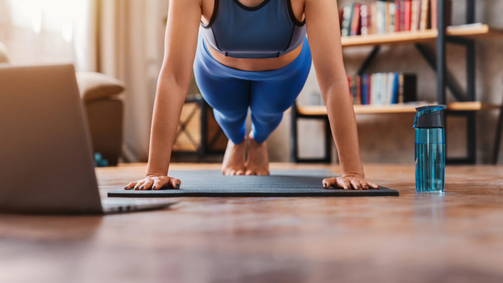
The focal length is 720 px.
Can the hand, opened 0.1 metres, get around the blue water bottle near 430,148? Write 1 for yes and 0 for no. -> 1
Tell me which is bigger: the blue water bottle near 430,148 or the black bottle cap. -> The blue water bottle.
